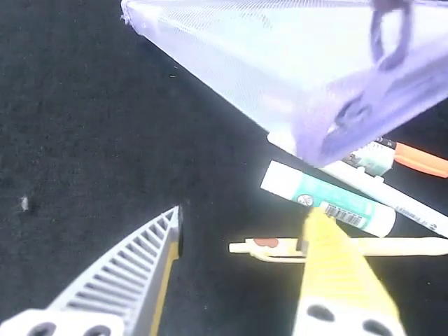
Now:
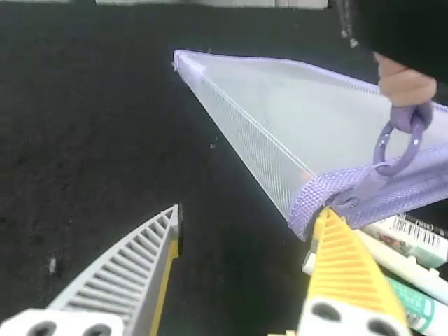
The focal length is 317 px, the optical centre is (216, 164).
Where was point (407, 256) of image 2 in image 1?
[356, 167]
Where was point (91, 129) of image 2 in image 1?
[44, 67]
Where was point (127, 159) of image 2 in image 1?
[87, 96]
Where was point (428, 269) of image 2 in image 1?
[374, 176]
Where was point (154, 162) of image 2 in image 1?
[115, 97]
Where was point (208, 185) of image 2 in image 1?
[172, 116]
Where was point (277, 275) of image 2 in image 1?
[240, 194]
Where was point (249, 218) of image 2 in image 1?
[213, 146]
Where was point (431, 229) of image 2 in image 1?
[380, 141]
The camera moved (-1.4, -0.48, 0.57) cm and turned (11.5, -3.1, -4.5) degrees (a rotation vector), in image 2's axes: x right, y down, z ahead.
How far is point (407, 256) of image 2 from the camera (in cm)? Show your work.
In image 1: (356, 167)
Lens distortion: small
Without the rotation = (356, 167) rotated by (-11.5, 3.1, 4.5) degrees = (378, 245)
Parallax in x = 378 − 407 = -29 px
Pixels from centre = 378 − 216 = 162 px
Depth = (focal length × move right − pixels from centre × move ahead) / parallax = (317 × (-1.4) − 162 × 0.57) / (-29) = (-443.8 − 92.34) / (-29) = -536.14 / (-29) = 18.5 cm
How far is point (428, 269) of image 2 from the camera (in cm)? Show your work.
In image 1: (374, 176)
Lens distortion: small
Without the rotation = (374, 176) rotated by (-11.5, 3.1, 4.5) degrees = (398, 256)
Parallax in x = 398 − 428 = -30 px
Pixels from centre = 398 − 216 = 182 px
Depth = (focal length × move right − pixels from centre × move ahead) / parallax = (317 × (-1.4) − 182 × 0.57) / (-30) = (-443.8 − 103.74) / (-30) = -547.54 / (-30) = 18.3 cm
